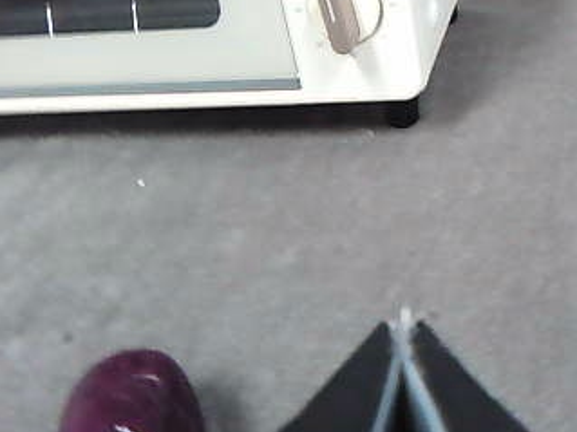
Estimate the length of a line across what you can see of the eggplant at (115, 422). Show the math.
Actual span: about 4.3 cm
Opposite edges: (59, 424), (203, 420)
Span in pixels = sqrt((203 - 59)^2 + (424 - 420)^2) = 144 px
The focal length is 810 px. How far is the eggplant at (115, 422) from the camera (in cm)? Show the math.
Depth = focal length * actual span / span in pixels = 810 * 4.3 / 144 = 24.2 cm
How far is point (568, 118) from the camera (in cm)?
43.3
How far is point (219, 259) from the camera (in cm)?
36.6
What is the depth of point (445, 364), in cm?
11.3
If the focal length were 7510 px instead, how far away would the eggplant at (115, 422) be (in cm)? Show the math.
Depth = focal length * actual span / span in pixels = 7510 * 4.3 / 144 = 224.3 cm
